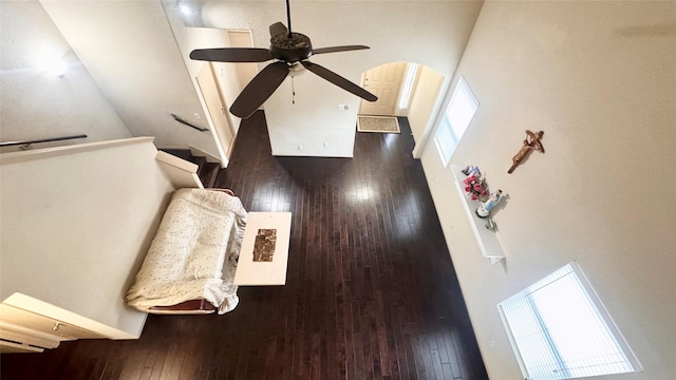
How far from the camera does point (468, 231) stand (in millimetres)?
3742

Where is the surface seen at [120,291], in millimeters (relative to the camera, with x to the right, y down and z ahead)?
(-2322, 1090, 2957)

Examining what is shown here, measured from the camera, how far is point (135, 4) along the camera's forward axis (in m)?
3.12

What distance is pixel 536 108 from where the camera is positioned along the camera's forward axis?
2.62m

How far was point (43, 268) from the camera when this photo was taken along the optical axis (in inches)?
85.3

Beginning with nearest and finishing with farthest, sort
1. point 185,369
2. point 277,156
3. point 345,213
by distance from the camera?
point 185,369, point 345,213, point 277,156

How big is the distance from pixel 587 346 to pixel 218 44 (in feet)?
19.8

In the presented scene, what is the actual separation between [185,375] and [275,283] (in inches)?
53.1

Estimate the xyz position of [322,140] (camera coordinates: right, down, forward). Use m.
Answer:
(-0.29, -0.92, 5.20)

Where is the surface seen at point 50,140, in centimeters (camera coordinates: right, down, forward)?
(-336, -57, 323)

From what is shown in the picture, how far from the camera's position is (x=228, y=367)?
314 centimetres

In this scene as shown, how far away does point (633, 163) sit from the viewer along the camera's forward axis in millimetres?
1799

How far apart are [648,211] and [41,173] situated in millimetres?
4364

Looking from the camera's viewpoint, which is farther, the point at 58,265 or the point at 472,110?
the point at 472,110

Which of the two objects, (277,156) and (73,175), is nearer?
(73,175)

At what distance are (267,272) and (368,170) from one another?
2.81m

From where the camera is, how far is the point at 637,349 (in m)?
1.73

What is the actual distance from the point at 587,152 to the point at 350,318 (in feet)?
9.77

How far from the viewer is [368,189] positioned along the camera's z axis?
5020 mm

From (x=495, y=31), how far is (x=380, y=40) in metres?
1.40

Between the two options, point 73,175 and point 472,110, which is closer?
point 73,175

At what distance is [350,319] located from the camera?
139 inches

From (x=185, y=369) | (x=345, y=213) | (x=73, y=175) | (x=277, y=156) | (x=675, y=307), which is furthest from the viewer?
(x=277, y=156)
